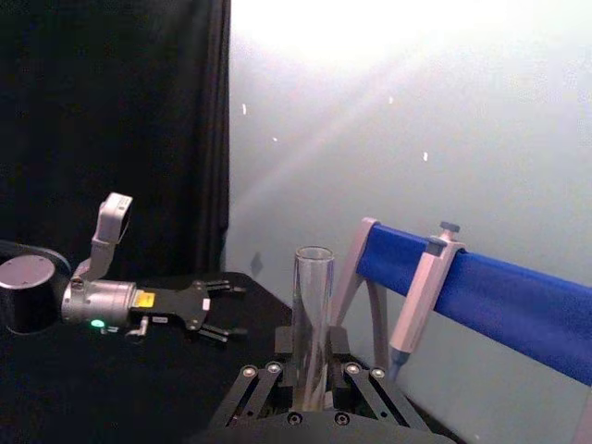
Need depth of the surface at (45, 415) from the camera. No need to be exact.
44 centimetres or so.
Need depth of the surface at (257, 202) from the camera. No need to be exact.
96 centimetres or so.
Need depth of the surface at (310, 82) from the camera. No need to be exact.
74 centimetres or so.
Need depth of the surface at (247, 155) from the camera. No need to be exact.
100 centimetres or so.
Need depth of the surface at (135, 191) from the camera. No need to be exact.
99 centimetres or so.
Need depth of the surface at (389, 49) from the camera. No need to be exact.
56 centimetres or so.
